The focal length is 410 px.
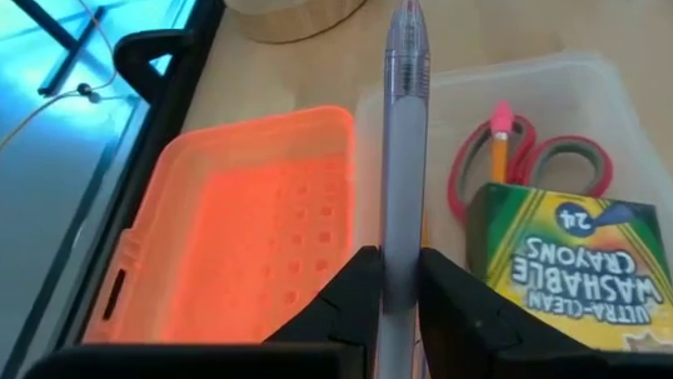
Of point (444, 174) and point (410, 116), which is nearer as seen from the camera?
point (410, 116)

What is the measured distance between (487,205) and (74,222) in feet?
6.324

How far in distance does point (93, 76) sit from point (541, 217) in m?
2.631

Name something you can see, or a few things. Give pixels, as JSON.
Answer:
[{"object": "clear box", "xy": [611, 106]}]

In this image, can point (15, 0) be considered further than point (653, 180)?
Yes

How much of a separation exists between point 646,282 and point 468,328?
4.56 inches

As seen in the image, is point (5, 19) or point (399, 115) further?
point (5, 19)

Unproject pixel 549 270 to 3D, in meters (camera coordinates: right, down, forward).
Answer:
(0.077, 0.029, 0.141)

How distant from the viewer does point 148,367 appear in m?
0.036

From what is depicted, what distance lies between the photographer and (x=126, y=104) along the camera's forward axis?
2.083 meters

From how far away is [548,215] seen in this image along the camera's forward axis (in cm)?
15.4

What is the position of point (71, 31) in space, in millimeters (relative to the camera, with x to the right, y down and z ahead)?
(-1607, -959, 2578)

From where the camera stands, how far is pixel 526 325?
2.44 inches

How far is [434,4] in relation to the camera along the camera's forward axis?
32.0cm

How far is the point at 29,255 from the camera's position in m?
1.688

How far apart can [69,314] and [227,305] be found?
0.098 m

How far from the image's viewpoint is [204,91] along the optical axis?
358 mm

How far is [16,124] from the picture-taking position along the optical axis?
2.286m
